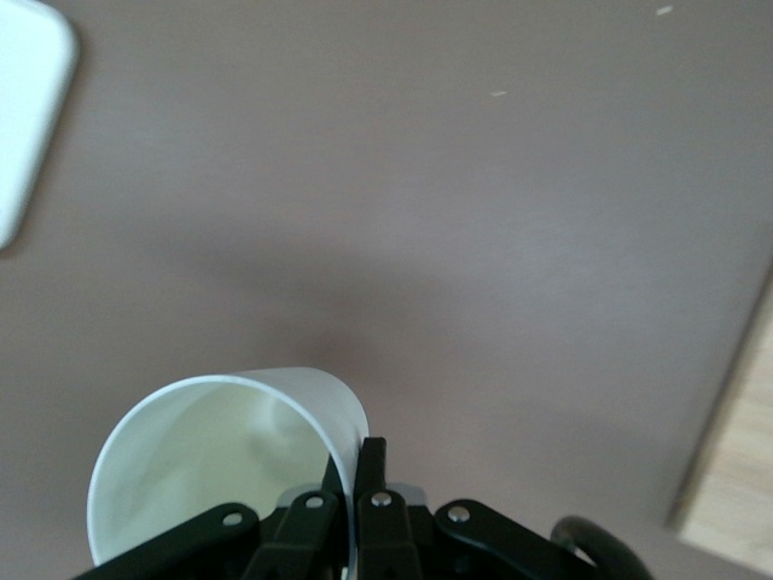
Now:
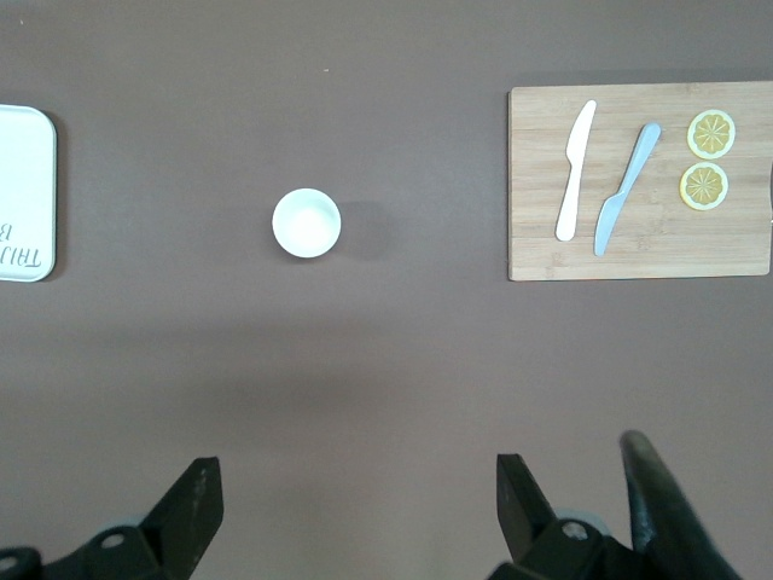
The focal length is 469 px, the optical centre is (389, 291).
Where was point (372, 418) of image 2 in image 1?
out of view
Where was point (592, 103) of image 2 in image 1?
out of view
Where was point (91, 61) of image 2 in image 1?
out of view
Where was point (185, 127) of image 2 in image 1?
[254, 107]
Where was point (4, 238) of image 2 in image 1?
out of view
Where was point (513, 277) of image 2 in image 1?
[685, 533]
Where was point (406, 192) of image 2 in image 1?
[555, 327]
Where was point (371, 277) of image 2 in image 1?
[449, 435]
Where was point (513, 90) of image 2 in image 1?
out of view
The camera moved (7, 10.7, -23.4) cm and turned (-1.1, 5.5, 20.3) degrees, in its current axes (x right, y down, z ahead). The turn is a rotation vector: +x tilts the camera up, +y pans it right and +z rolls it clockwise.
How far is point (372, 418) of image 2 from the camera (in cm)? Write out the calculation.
Same point in image 1: out of view, so can't triangulate
Estimated depth: about 61.9 cm
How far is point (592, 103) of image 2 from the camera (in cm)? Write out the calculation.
Same point in image 1: out of view, so can't triangulate
Estimated depth: about 57.0 cm
